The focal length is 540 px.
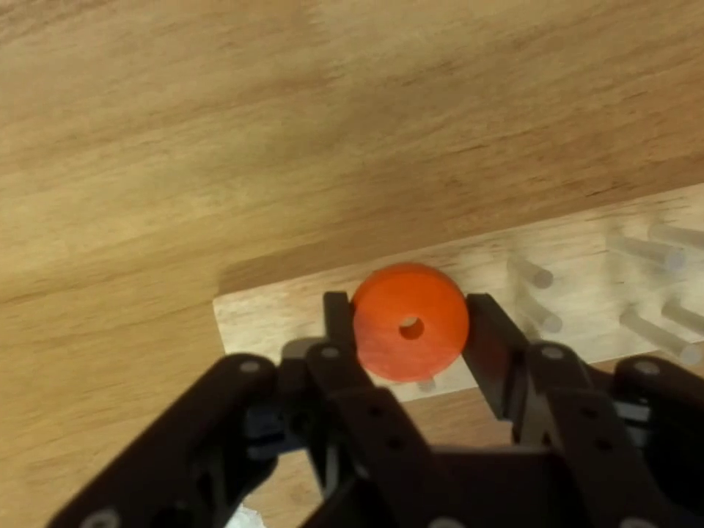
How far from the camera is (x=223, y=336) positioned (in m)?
0.193

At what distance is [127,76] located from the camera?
18.9 centimetres

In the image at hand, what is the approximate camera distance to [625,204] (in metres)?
0.187

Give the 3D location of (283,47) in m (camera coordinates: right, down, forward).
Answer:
(-0.024, -0.076, 0.188)

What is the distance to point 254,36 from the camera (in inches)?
7.38

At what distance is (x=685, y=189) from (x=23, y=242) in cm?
23.6

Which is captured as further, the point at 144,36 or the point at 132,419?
the point at 132,419

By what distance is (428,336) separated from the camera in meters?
0.158

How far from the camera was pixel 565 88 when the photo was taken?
19.2 cm

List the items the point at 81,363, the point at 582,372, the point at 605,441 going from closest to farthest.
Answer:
the point at 605,441 → the point at 582,372 → the point at 81,363

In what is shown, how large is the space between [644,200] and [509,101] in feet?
0.182

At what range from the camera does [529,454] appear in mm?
98

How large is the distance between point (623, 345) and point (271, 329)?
4.74 inches

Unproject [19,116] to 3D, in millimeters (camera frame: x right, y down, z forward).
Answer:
(-123, -55, 190)

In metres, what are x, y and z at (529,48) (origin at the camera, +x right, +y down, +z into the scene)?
(0.060, -0.074, 0.189)

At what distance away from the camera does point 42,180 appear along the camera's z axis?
0.194 m

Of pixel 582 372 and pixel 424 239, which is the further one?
pixel 424 239

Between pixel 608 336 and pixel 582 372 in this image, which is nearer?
pixel 582 372

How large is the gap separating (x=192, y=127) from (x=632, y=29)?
154 mm

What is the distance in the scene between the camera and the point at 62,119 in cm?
19.1

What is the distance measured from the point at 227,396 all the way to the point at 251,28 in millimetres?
136

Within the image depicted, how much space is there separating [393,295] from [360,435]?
2.78 inches

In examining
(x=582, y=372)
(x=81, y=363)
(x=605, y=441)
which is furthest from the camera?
(x=81, y=363)
